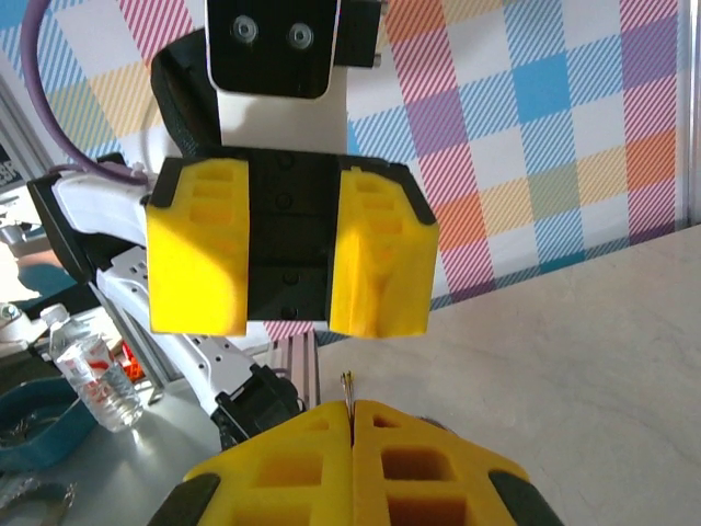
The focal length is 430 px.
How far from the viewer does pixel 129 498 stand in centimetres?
56.9

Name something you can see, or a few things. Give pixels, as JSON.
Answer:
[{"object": "keyring", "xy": [348, 384]}]

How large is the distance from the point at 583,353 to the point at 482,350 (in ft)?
0.423

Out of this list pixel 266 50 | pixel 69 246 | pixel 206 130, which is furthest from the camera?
pixel 69 246

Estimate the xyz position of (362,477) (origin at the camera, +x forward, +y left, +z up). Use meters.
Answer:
(0.062, -0.002, -0.031)

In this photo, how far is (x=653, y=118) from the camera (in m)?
0.717

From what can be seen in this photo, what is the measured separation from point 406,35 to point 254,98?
562 millimetres

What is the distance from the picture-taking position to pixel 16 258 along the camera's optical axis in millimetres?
874

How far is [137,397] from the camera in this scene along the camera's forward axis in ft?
2.384

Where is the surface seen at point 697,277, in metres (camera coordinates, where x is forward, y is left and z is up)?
(0.616, -0.508, -0.019)

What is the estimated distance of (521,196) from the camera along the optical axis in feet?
2.450

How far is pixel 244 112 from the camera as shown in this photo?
0.162m

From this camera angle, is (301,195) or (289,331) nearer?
(301,195)

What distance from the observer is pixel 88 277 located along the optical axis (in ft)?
1.452

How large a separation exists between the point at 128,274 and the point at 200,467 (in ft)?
1.428

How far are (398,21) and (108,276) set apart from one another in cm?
52.0

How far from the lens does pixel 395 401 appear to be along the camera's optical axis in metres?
0.580

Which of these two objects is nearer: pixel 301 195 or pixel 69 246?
pixel 301 195
